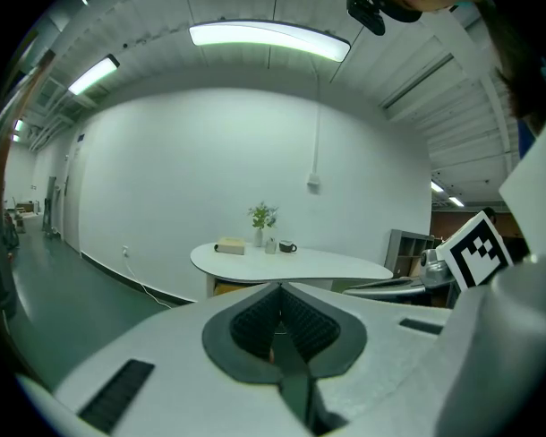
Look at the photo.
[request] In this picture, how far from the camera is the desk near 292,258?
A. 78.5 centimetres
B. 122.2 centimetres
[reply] A. 78.5 centimetres
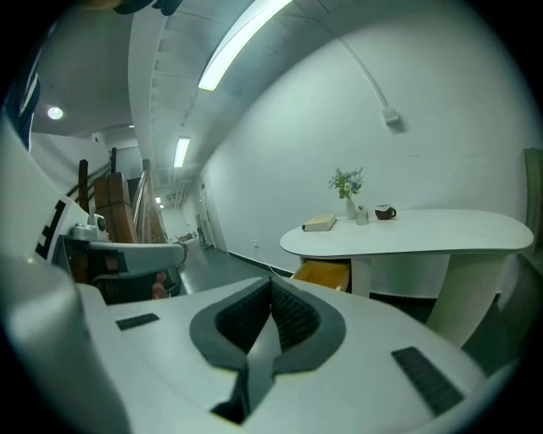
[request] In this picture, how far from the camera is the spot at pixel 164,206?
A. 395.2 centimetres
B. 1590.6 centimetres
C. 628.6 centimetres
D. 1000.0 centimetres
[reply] A. 395.2 centimetres
